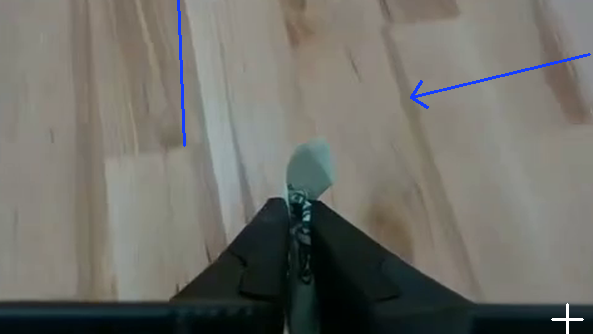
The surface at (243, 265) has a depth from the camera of 2.8 inches.
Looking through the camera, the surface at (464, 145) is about 7.4 inches away.
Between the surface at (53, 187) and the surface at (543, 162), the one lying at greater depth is the surface at (543, 162).
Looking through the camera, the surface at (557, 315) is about 1.5 inches away.
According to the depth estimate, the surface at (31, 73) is 6.5 inches from the camera.
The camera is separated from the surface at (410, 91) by 7.5 inches.
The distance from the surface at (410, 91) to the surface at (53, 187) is 6.3 inches.
